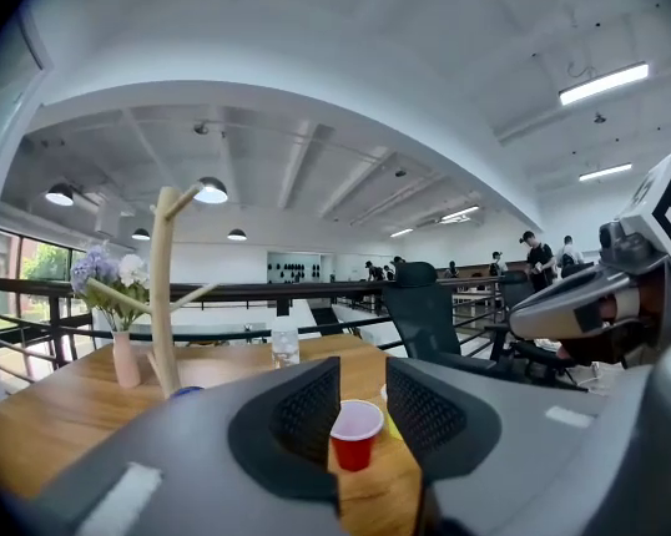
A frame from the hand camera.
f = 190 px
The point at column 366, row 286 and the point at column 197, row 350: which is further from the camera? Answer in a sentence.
Given the point at column 366, row 286 and the point at column 197, row 350, the farther one from the lens is the point at column 366, row 286.
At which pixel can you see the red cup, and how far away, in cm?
column 356, row 435, 17.2 centimeters
